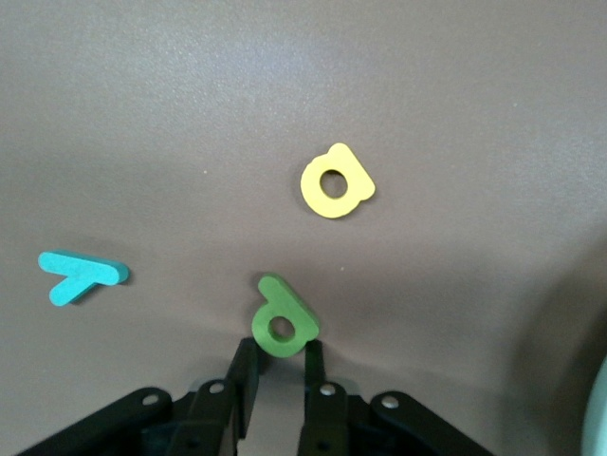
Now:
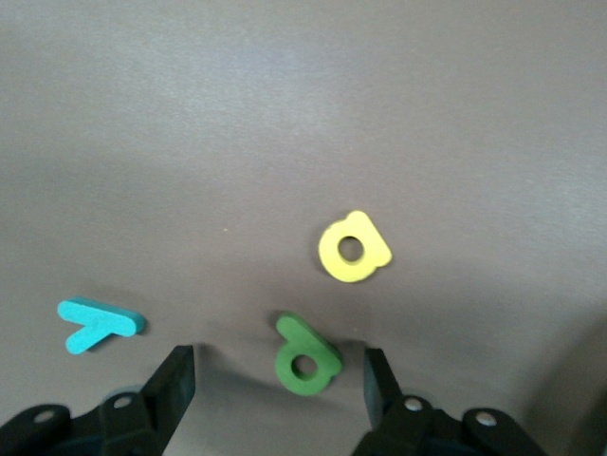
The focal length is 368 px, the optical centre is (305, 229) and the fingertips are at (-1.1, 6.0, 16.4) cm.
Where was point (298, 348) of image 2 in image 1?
[277, 309]
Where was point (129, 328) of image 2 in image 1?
[112, 276]
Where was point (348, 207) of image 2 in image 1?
[331, 142]
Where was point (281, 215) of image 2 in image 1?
[261, 153]
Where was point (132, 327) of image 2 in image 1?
[115, 275]
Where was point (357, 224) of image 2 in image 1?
[339, 157]
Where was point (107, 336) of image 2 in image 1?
[91, 286]
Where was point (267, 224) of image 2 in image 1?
[247, 164]
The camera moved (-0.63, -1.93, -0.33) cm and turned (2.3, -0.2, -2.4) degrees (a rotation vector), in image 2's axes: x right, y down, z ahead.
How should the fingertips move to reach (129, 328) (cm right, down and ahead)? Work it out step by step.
Match in image 1: (112, 276)
Lens distortion: small
With the camera's turn undone = (112, 276) rotated by (-2.3, 0.2, 2.4) degrees = (110, 283)
Disparity in y = 283 - 328 = -45 px
Pixels from centre = 283 - 229 = 54 px
Depth = (focal length * move down - pixels from centre * move ahead) / disparity = (368 * (-1.93) - 54 * (-0.33)) / (-45) = (-710.24 - (-17.82)) / (-45) = -692.42 / (-45) = 15.4 cm
Right of the camera = (x - centre x) * depth / focal length = (129 - 305) * 15.4 / 368 = -7.4 cm
Down from the camera = (y - centre y) * depth / focal length = (328 - 229) * 15.4 / 368 = 4.1 cm
From the fingertips = (right, down, depth) - fingertips = (-7.4, 4.1, 15.4) - (-1.1, 6.0, 16.4) = (-6.3, -1.9, -1.0) cm
Between the fingers? no
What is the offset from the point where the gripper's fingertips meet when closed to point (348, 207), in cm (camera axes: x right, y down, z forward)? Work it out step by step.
Match in image 1: (331, 142)
Lens distortion: small
With the camera's turn undone = (331, 142) rotated by (-2.3, 0.2, 2.4) degrees = (335, 159)
Disparity in y = 159 - 207 = -48 px
Pixels from centre = 159 - 229 = -70 px
Depth = (focal length * move down - pixels from centre * move ahead) / disparity = (368 * (-1.93) - (-70) * (-0.33)) / (-48) = (-710.24 - 23.1) / (-48) = -733.34 / (-48) = 15.3 cm
Right of the camera = (x - centre x) * depth / focal length = (348 - 305) * 15.3 / 368 = 1.8 cm
Down from the camera = (y - centre y) * depth / focal length = (207 - 229) * 15.3 / 368 = -0.9 cm
From the fingertips = (right, down, depth) - fingertips = (1.8, -0.9, 15.3) - (-1.1, 6.0, 16.4) = (2.9, -6.9, -1.1) cm
Between the fingers? no
